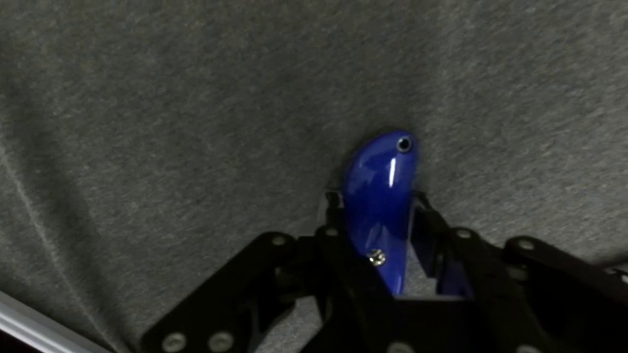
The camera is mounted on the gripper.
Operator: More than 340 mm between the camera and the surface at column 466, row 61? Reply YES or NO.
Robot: NO
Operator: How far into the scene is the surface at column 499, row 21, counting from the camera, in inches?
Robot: 5.7 in, roughly.
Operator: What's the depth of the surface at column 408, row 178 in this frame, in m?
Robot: The depth is 0.155 m.
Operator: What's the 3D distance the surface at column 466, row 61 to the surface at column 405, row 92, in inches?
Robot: That's roughly 1.1 in.
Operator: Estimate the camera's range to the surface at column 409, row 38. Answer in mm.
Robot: I'd say 148 mm.
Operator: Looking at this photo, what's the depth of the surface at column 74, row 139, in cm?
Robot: Depth: 16.0 cm.
